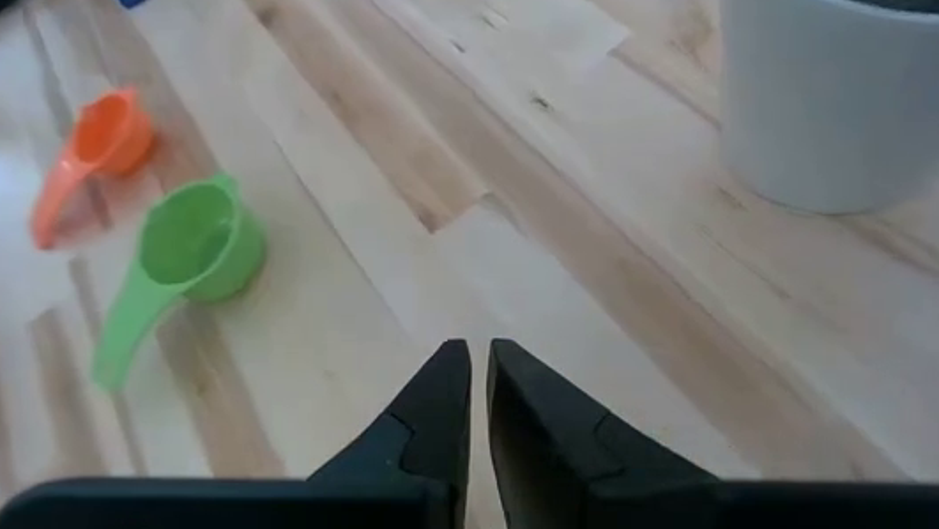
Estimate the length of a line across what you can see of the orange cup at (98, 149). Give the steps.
Actual span ≈ 11.6 cm
Endpoints: (34, 208), (143, 109)
Apparent span = √((143 - 34)² + (208 - 109)²) = 147 px
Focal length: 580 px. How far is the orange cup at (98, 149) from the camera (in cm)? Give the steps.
Distance from the camera = focal length × actual span / apparent span = 580 × 11.6 / 147 = 45.8 cm
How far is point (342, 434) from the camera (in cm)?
30.3
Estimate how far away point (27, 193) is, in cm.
47.6
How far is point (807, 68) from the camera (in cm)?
19.2
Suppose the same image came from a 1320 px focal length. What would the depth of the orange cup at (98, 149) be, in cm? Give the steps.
Distance from the camera = focal length × actual span / apparent span = 1320 × 11.6 / 147 = 104.2 cm
